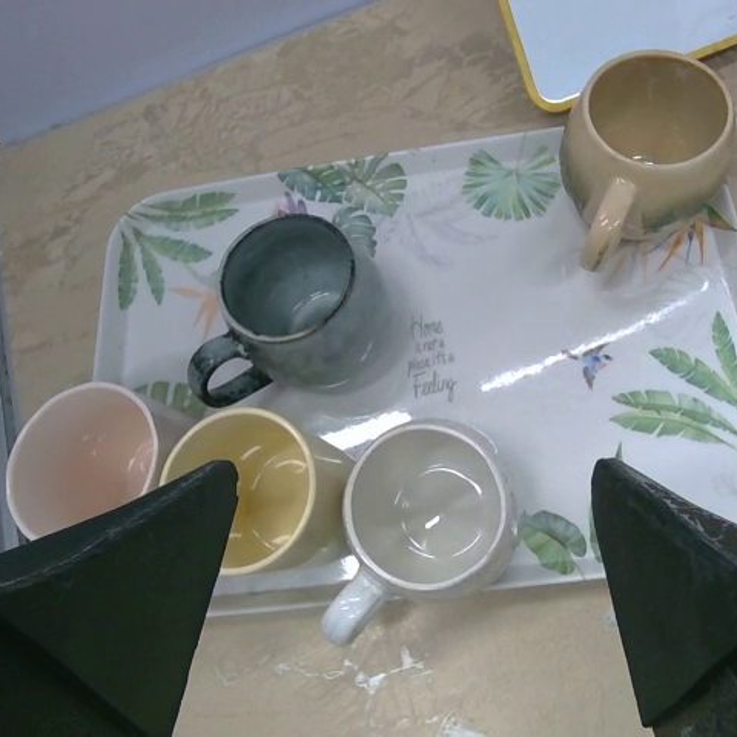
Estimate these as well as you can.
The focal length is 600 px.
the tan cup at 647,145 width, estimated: 0.095 m
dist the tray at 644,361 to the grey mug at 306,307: 0.226 m
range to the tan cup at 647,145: 0.404 m
